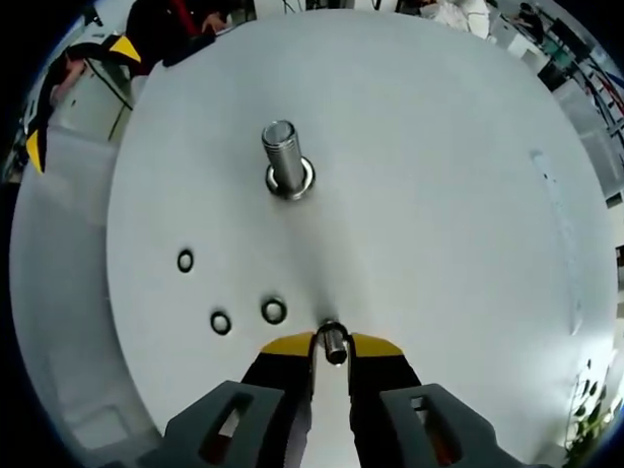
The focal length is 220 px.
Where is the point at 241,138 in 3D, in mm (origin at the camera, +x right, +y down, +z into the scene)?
(-65, -88, 179)

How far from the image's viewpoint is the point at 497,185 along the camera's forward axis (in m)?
0.159

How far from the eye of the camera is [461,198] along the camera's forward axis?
0.157 metres

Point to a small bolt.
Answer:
[335, 344]

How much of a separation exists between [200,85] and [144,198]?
16.5 cm

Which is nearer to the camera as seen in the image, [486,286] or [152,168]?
[486,286]

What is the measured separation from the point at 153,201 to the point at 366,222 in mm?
200

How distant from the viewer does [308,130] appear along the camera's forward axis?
0.177 m

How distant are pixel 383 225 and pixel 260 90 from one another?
0.191 meters

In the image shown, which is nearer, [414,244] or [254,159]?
[414,244]

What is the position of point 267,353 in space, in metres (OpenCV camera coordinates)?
(-0.019, 0.049, 0.078)

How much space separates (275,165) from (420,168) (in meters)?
0.124

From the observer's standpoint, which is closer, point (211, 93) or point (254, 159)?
point (254, 159)

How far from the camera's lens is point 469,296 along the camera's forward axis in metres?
0.137

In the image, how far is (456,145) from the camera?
0.170 metres

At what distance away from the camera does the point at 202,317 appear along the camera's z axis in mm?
144

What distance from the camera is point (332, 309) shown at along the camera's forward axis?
0.466ft

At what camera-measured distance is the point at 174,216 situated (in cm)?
16.5
